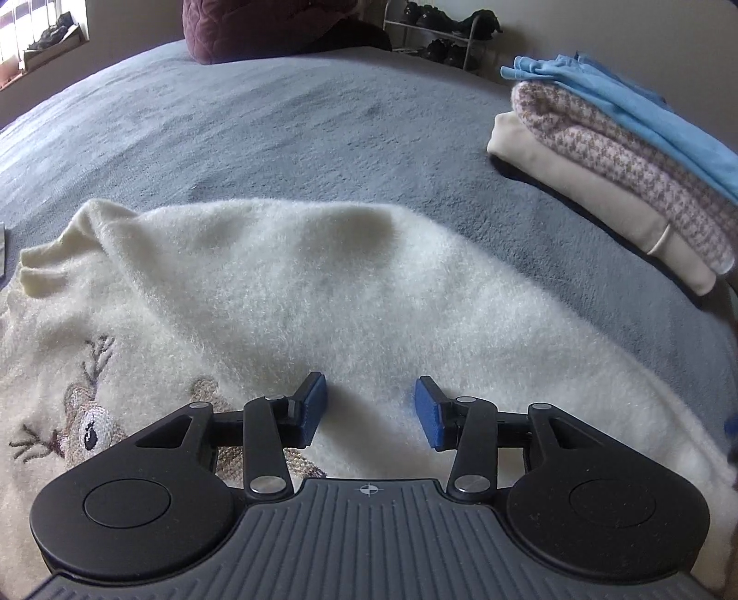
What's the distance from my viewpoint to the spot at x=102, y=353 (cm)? 14.9
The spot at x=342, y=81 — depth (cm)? 44.6
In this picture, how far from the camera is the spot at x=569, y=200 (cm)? 30.1
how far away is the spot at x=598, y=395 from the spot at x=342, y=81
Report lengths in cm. 51.3
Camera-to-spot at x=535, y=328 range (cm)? 16.8
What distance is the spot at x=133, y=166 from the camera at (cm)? 28.2
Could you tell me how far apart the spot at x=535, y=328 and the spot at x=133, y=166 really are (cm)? 39.4
